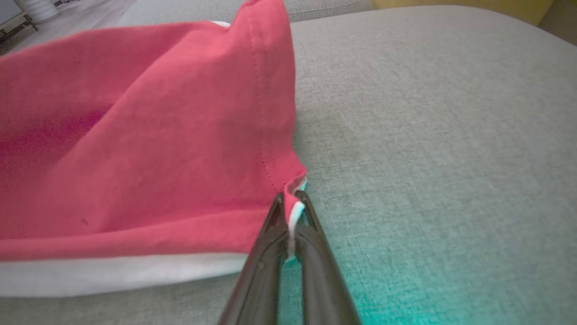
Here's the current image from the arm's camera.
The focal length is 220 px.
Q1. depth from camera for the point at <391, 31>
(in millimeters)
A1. 215 mm.

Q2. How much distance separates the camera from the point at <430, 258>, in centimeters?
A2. 9.0 cm.

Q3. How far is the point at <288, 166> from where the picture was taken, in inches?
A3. 4.7 in.

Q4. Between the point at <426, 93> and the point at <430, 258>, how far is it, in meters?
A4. 0.113 m.

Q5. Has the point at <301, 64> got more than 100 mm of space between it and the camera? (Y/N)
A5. Y.

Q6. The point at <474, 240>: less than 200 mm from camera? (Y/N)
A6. Y.

